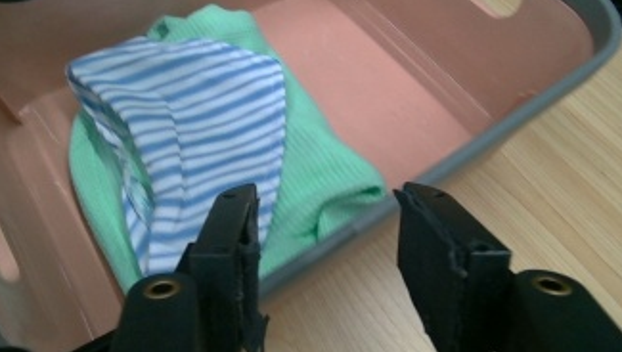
Prompt: distance from camera to the blue-and-white striped cloth at x=196, y=121? (in cm) Digits only.
Response: 21.5

Prompt: quick check: the spot at pixel x=471, y=66 or the spot at pixel x=87, y=314 closer to cam?
Response: spot at pixel x=87, y=314

Prompt: Tell me the distance from the camera to the folded green garment at x=311, y=163. (in cm) Digits only.
Response: 20.3

